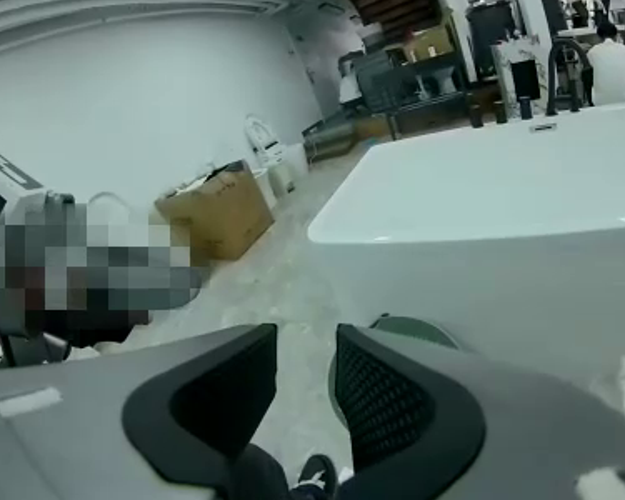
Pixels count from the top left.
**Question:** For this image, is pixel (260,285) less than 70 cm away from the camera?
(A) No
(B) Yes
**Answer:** A

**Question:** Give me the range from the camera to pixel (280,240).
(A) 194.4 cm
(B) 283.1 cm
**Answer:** A

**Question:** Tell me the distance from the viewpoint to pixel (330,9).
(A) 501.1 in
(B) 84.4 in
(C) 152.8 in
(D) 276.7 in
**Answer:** C

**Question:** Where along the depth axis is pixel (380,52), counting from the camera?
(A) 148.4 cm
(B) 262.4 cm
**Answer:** B

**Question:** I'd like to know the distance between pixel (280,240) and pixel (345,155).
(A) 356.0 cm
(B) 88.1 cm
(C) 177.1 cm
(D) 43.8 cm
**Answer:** C

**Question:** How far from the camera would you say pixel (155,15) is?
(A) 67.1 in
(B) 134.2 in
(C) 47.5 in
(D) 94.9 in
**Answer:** A

